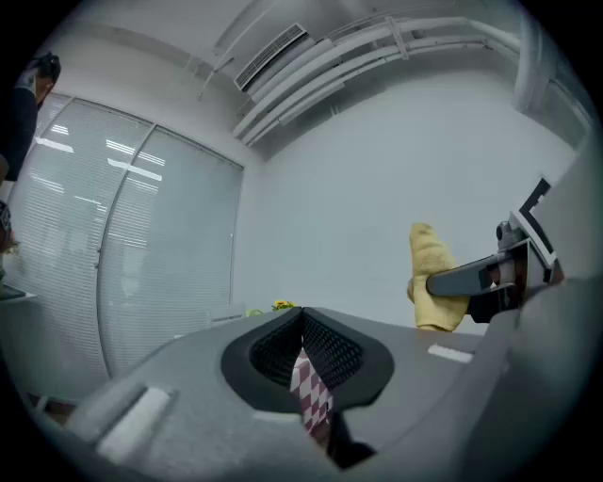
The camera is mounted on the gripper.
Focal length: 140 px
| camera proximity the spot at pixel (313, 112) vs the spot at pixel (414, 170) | spot at pixel (414, 170) |
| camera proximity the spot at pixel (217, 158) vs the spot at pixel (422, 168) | spot at pixel (422, 168) |
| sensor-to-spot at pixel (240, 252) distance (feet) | 4.4 |
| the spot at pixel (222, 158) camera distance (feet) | 4.2 |
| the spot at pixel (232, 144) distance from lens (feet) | 4.5 |
